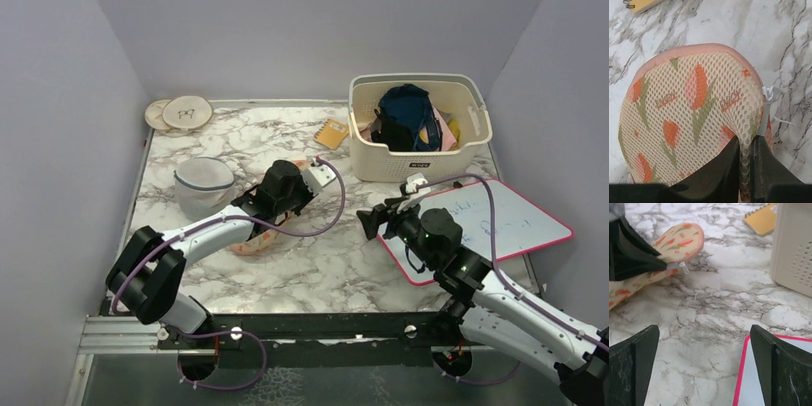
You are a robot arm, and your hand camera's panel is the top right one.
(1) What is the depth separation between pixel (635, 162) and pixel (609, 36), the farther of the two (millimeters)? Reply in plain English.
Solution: About 156 mm further away.
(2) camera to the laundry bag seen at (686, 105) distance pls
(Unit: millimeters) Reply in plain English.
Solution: Its depth is about 175 mm.
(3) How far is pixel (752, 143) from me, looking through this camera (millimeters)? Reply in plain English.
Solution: Roughly 127 mm.
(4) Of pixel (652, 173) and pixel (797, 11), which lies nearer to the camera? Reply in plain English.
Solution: Pixel (652, 173) is closer to the camera.
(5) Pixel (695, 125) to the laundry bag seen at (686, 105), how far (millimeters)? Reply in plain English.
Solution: About 16 mm.
